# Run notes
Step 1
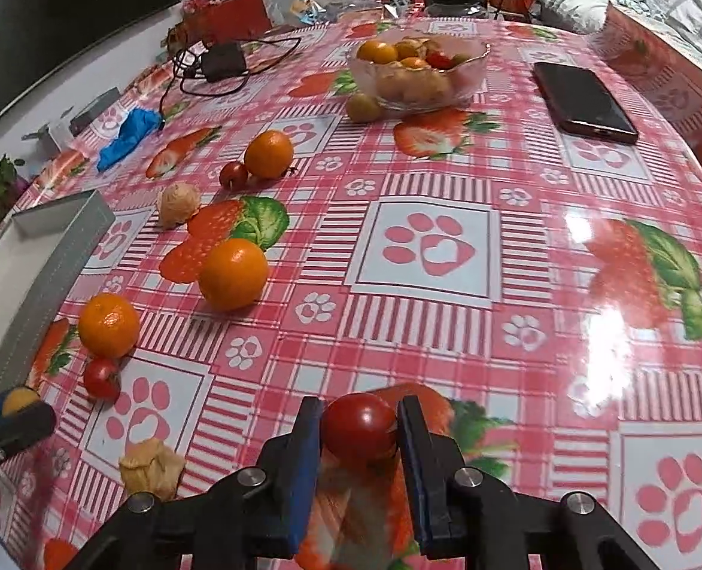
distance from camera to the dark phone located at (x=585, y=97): 10 inches
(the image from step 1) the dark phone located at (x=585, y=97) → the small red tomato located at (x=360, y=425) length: 13 inches
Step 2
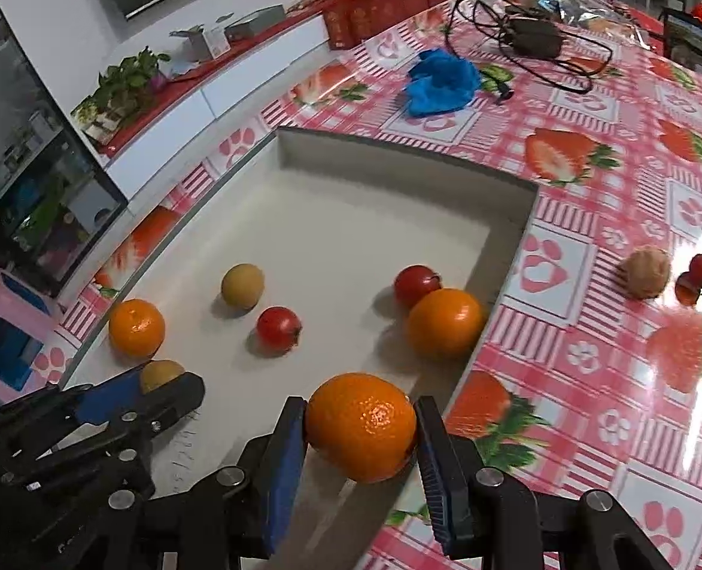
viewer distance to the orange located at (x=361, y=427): 4 inches
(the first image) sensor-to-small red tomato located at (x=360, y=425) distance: 5 inches
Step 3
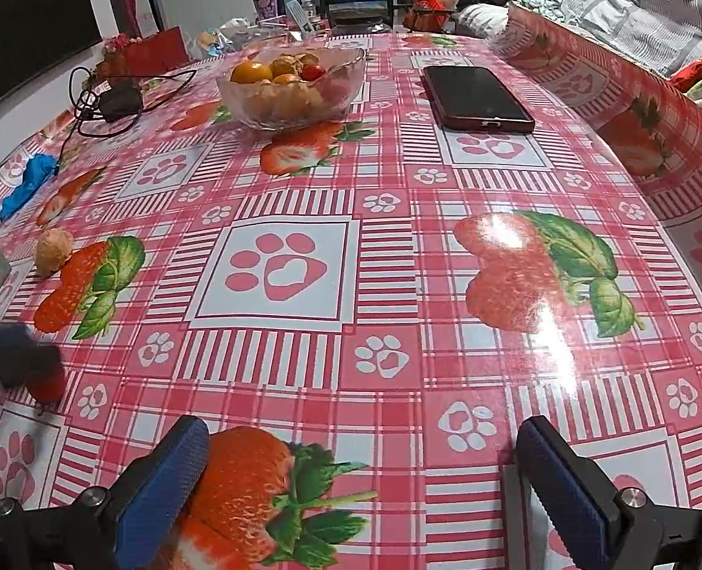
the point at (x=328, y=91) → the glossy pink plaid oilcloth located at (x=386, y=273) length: 7 inches
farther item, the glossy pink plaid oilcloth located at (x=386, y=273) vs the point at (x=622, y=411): The glossy pink plaid oilcloth located at (x=386, y=273)
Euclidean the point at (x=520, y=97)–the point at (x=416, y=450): 13 inches
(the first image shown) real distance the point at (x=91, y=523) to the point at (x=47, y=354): 5 inches
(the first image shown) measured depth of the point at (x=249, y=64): 20 inches
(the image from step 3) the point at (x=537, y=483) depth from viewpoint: 3 inches
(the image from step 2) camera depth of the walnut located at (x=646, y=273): 6 inches
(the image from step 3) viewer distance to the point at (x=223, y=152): 10 inches
